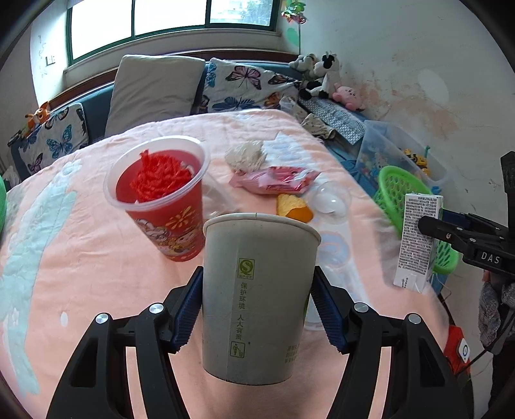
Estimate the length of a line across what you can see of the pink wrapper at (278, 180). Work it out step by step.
Actual size ≈ 12.1 cm
Opposite edges: (230, 180), (313, 180)
Size in the image = 313 - 230 = 83 px
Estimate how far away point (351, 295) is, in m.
0.201
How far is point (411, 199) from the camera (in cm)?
15.8
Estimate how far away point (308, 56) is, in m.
1.001
